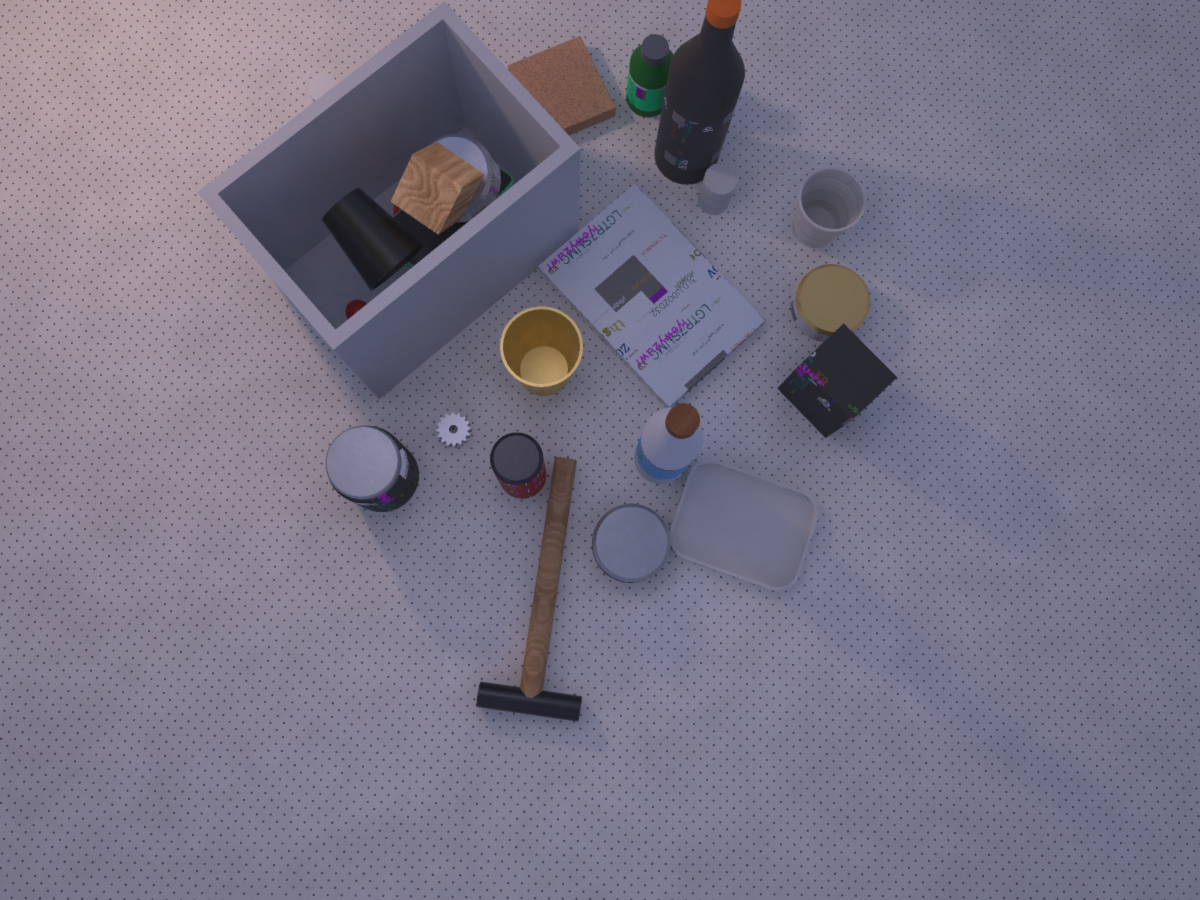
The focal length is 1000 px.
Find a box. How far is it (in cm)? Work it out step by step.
Pixel: (566, 85)
Edges: (544, 51), (582, 129)
Size in pixels = √((582 - 544)² + (129 - 51)²) = 87 px
Physical size ≈ 10.6 cm
Depth = focal length × physical size / size in pixels = 1000 × 10.6 / 87 = 121.8 cm
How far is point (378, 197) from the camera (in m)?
1.159
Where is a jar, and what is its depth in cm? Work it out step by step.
Pixel: (372, 468)
Edges: (355, 503), (389, 433)
Size in pixels = √((389 - 355)² + (503 - 433)²) = 78 px
Physical size ≈ 7.7 cm
Depth = focal length × physical size / size in pixels = 1000 × 7.7 / 78 = 98.7 cm
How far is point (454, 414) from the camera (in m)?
1.110
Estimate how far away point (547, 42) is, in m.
1.199
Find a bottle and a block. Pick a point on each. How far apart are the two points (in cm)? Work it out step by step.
Bottle: at (669, 443), depth ≈ 94.3 cm
Block: at (436, 187), depth ≈ 95.2 cm
Difference across the image ≈ 33.1 cm
Depth difference = 95.2 - 94.3 = 0.9 cm
Straight-line distance = √(difference across the image² + depth difference²) = √(33.1² + 0.9²) = 33.1 cm
